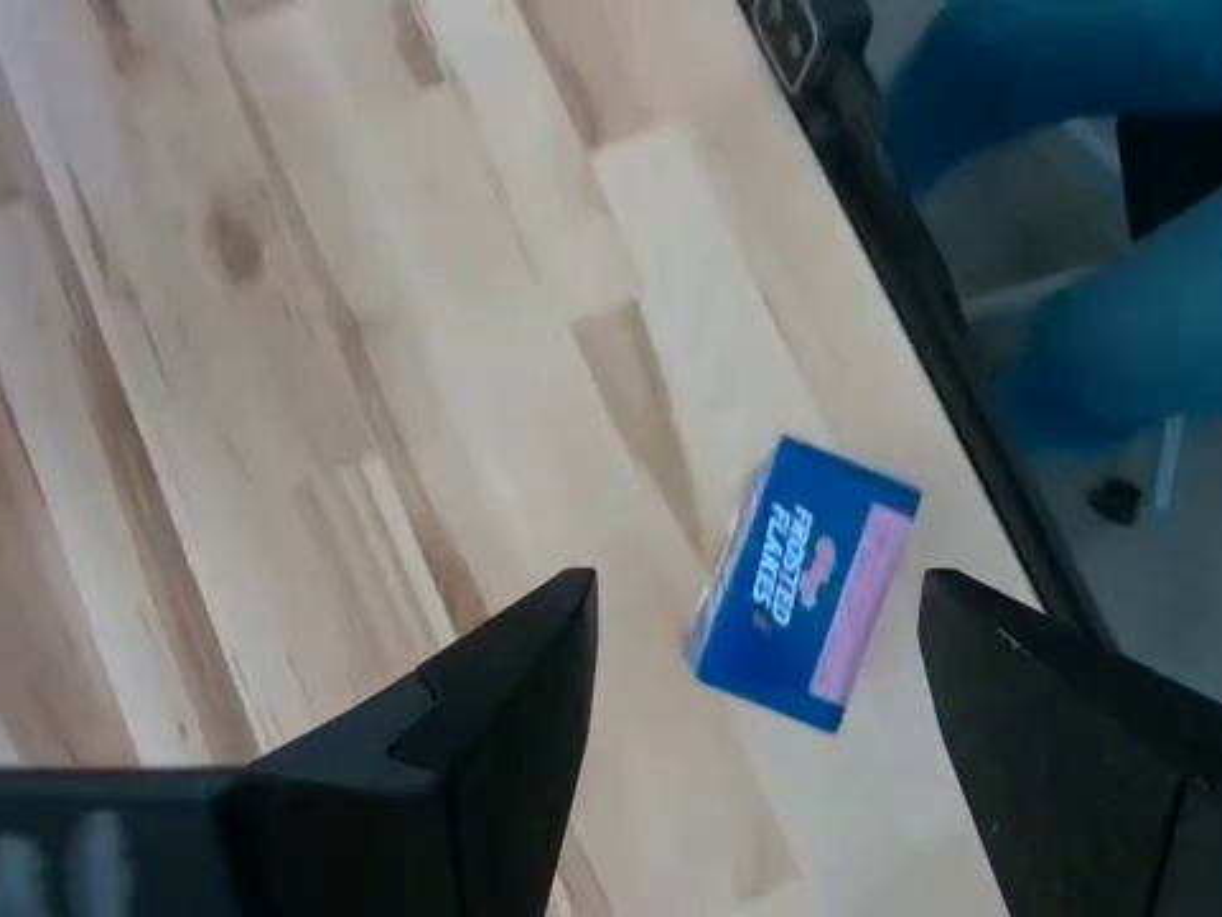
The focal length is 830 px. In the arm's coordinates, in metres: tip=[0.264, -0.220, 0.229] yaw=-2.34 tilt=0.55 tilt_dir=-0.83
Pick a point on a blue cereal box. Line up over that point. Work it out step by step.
Blue cereal box: at (805, 582)
Where the gripper would land: (719, 621)
Gap right in the image ≈ 0.024 m
Gap up in the image ≈ 0.010 m
Image right, in the arm's axes = (cos(yaw), sin(yaw)) = (cos(-2.34), sin(-2.34)) = (-0.696, -0.718)
Image up, in the arm's axes = (-sin(yaw), cos(yaw)) = (0.718, -0.696)
Move = gap right × image right + gap up × image up = 0.024 × (-0.696, -0.718) + 0.010 × (0.718, -0.696) = (-0.010, -0.024) m
Goal = tip + move = (0.264, -0.220) + (-0.010, -0.024) = (0.254, -0.244) m
Distance to move = √((-0.010)² + (-0.024)²) = 0.026 m
Lined up before moving (within 0.02 m)? 0.026 ≥ 0.02, so no
